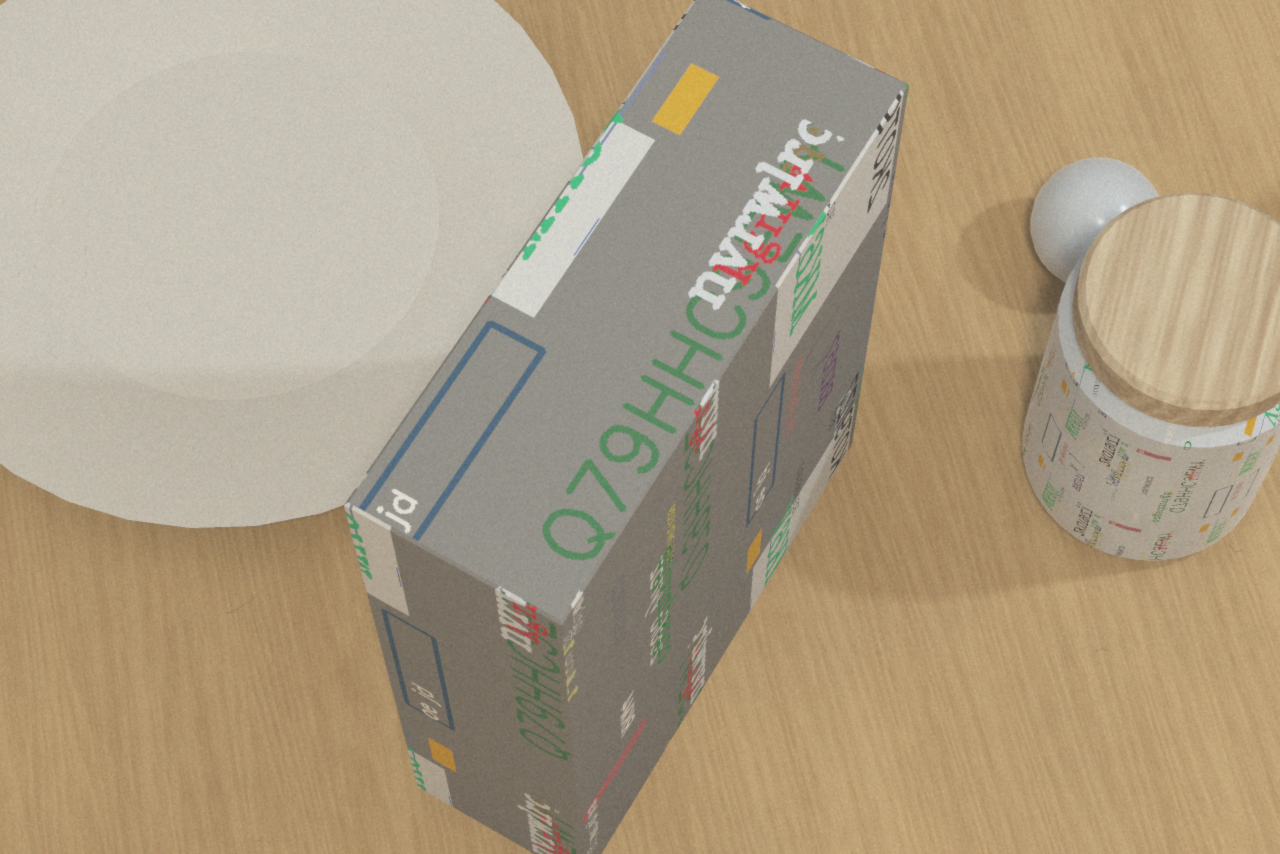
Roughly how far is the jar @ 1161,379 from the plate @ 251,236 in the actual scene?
Looks like 31.2 cm.
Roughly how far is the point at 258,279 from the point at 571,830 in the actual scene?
Looks like 23.1 cm.
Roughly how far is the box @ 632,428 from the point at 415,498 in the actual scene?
Looks like 5.3 cm.
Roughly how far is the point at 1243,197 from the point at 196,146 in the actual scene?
Looks like 35.1 cm.
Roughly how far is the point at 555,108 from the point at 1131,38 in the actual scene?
Looks like 20.1 cm.
